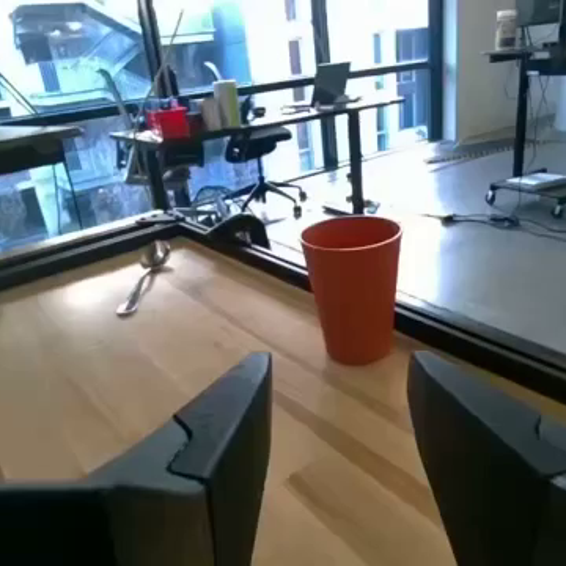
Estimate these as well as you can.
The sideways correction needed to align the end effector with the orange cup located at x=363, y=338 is 4.0 cm to the right.
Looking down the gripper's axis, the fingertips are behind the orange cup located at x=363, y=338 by 26.5 cm.
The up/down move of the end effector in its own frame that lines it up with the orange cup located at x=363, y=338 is 12.6 cm down.
